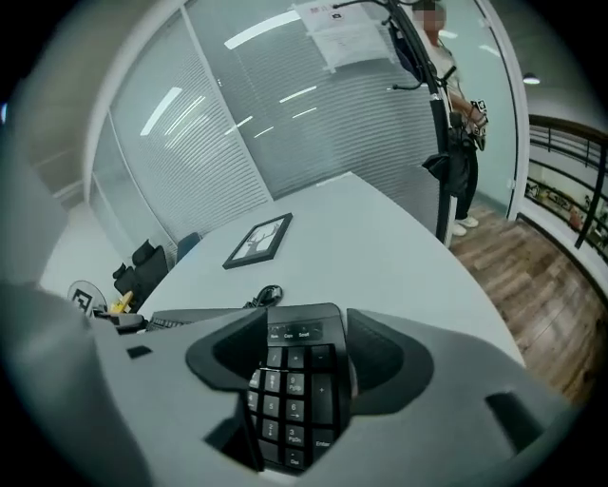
How far does the spot at (316, 301) lie from the point of view of this shot? Roughly is fine.
160 millimeters.
Determine whether the spot at (282, 282) or the spot at (296, 141) is closer to the camera.
The spot at (282, 282).
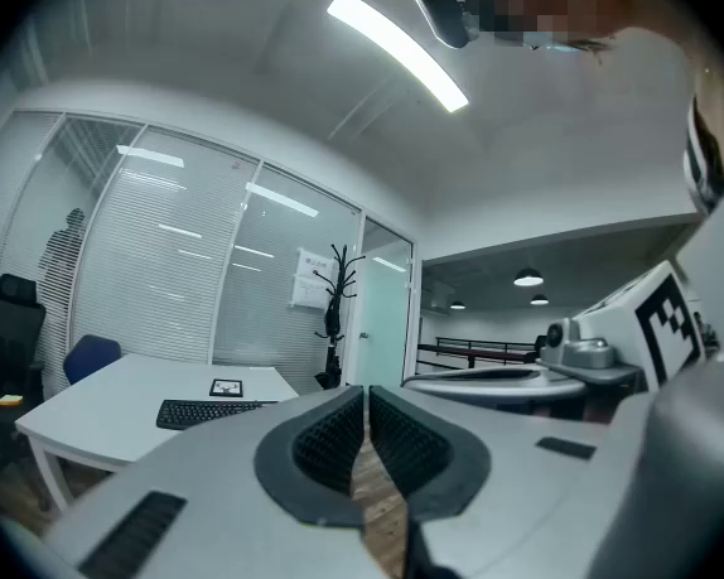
How far does the small framed marker card at (225, 389) lie from the point of view of this shot? Roughly is fine.
712 millimeters.
Determine whether the spot at (240, 233) or the spot at (344, 136) is closer to the camera.
The spot at (240, 233).
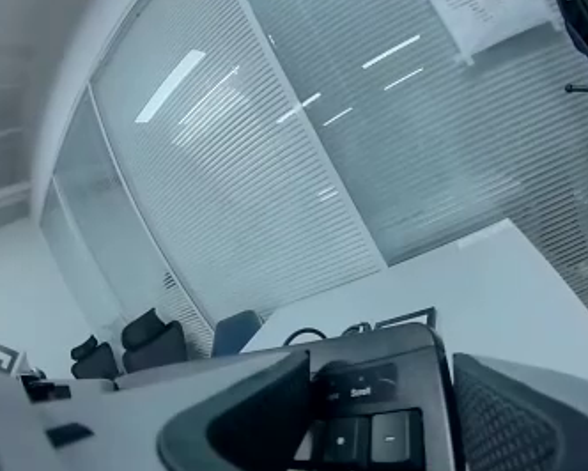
How far does the spot at (523, 190) lie from the point of view of this shot? Roughly is fine.
584 millimeters.
Determine whether the spot at (139, 310) or the spot at (234, 229) is closer to the camera.
The spot at (234, 229).
